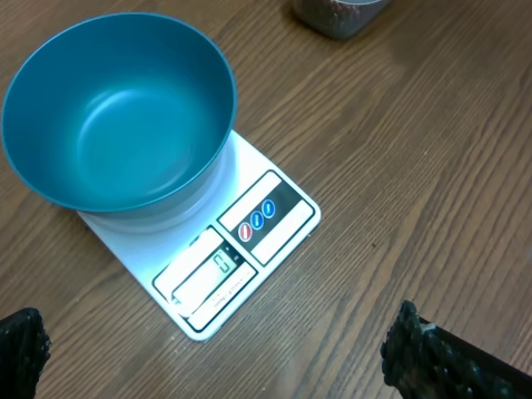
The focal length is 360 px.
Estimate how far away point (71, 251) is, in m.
0.319
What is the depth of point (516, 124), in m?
0.353
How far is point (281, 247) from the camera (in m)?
0.299
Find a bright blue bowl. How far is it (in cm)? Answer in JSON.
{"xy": [118, 113], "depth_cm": 32.4}
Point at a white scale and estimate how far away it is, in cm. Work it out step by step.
Location: (203, 250)
Edge pixels: (138, 281), (270, 160)
Size in pixels = √((270 − 138)² + (281 − 160)²) = 179 px
Actual size ≈ 15.2 cm
Depth = focal length × actual size ÷ size in pixels = 360 × 15.2 ÷ 179 = 30.6 cm
